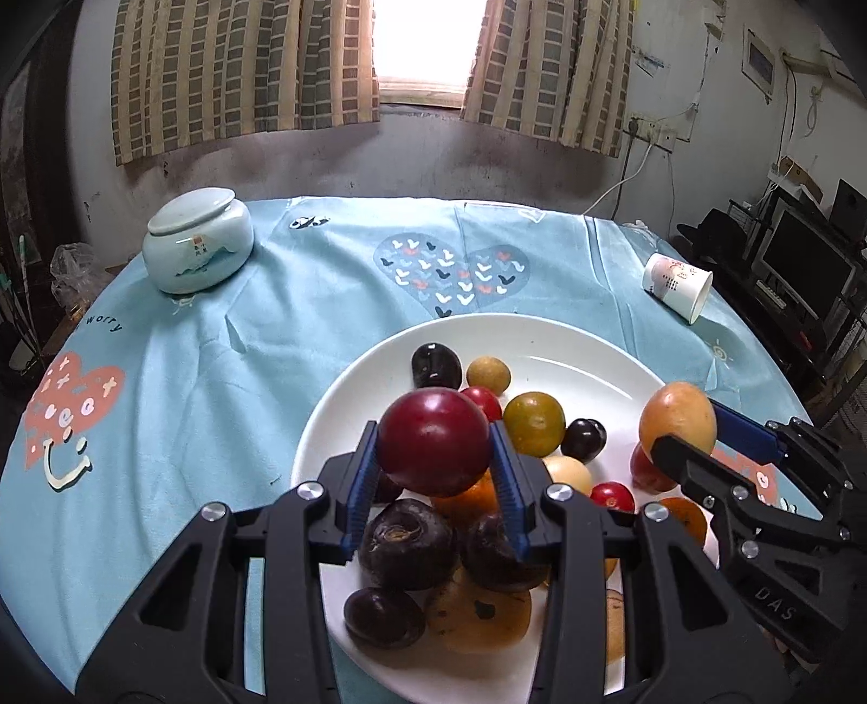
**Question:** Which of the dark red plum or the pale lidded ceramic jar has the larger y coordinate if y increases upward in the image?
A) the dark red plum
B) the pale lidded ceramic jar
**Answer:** B

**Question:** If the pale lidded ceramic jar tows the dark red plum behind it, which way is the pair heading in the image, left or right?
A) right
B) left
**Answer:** B

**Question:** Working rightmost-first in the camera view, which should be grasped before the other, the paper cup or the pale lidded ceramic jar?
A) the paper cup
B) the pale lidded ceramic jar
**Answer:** A

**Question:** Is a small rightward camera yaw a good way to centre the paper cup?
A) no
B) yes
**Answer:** B

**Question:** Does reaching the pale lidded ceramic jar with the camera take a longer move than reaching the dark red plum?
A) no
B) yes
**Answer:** B

